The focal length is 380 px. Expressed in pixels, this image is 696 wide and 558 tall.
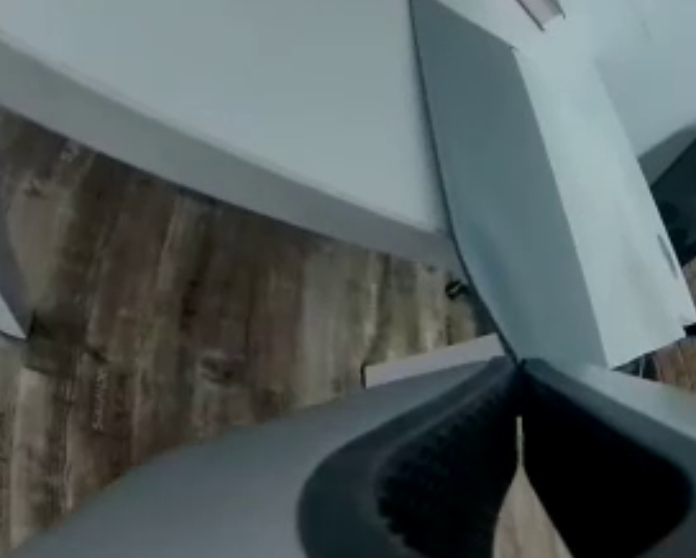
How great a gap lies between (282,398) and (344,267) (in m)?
0.339

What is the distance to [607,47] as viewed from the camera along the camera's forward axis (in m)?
0.576

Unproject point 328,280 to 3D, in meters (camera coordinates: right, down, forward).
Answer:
(-0.045, 0.003, 0.974)

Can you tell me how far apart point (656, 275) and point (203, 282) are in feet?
2.535

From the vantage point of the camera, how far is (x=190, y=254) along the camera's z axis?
0.812 m

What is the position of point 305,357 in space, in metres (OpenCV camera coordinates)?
(-0.092, 0.165, 0.890)

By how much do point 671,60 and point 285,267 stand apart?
3.358 feet

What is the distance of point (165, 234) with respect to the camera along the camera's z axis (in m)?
0.791

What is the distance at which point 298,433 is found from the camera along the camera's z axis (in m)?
0.086

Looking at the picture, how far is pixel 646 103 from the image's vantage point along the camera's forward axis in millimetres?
700

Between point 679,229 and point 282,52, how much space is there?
4.428 feet

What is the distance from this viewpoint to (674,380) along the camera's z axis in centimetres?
127.7

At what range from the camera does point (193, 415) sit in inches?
29.25

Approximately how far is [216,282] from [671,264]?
2.646ft

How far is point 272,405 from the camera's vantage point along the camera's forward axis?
2.700 ft

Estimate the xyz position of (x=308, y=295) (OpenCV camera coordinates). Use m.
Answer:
(-0.089, 0.038, 0.935)

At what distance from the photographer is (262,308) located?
2.840ft
